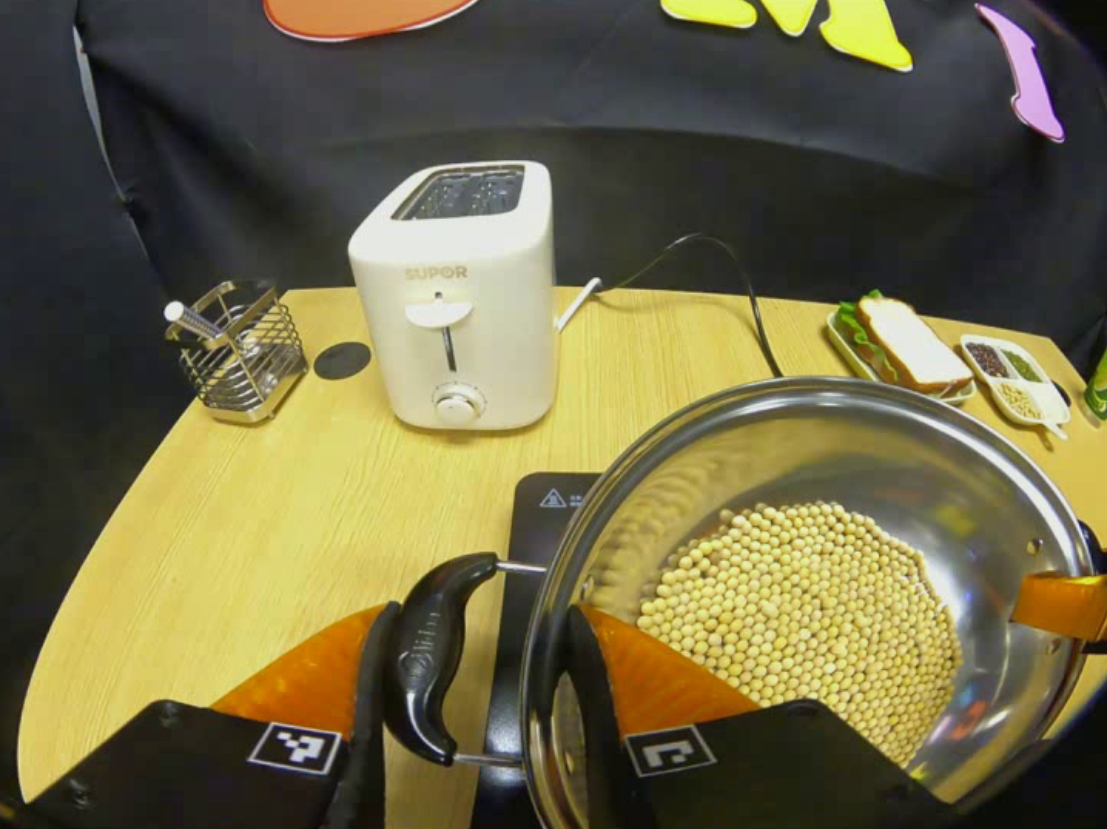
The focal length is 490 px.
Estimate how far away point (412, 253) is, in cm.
24.7
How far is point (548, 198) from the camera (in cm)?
30.5
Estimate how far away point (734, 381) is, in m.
0.383
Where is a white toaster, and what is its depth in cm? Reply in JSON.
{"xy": [452, 244], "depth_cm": 24.6}
